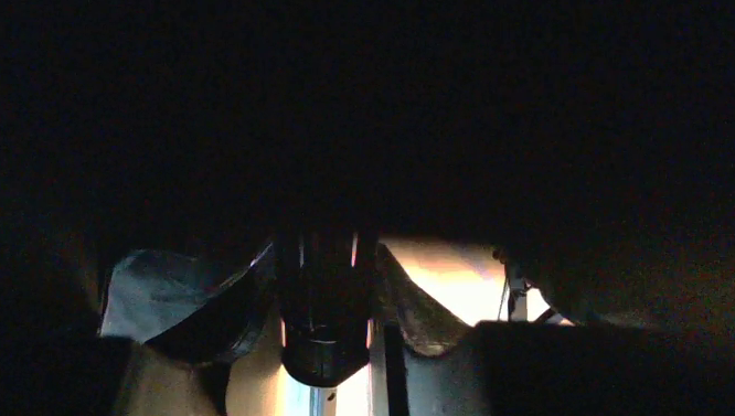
**Question:** Camera distance of point (148,362)?
[A] 0.040 metres [B] 0.019 metres
**Answer:** A

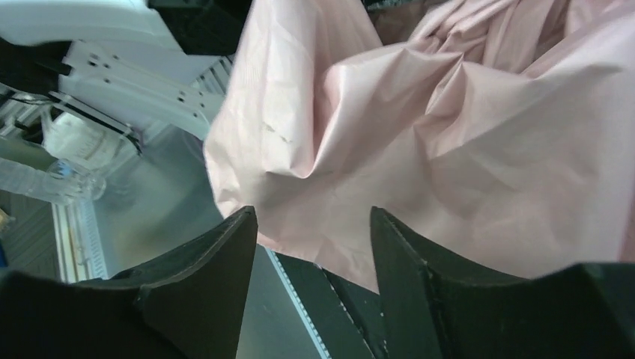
**Question:** Camera distance of point (399,143)?
[A] 0.148 metres [B] 0.090 metres
**Answer:** A

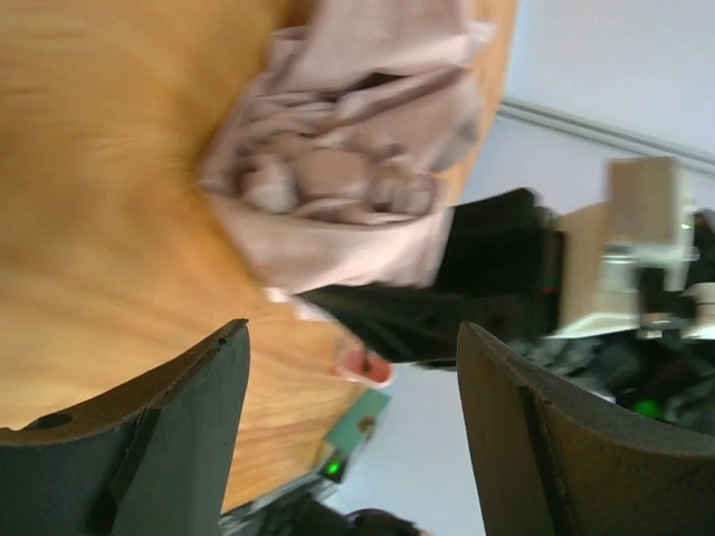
**Question:** Camera distance of point (582,246)?
[A] 0.929 metres [B] 1.956 metres [C] 0.209 metres [D] 0.441 metres
**Answer:** C

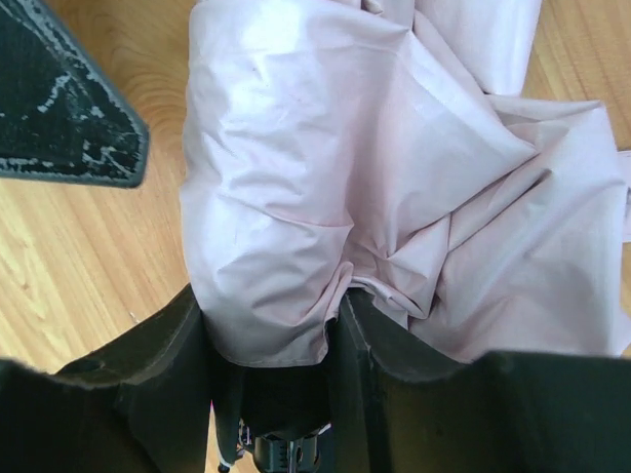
**Question:** Camera distance of point (424,108)?
[A] 0.184 metres [B] 0.294 metres [C] 0.071 metres [D] 0.114 metres
**Answer:** D

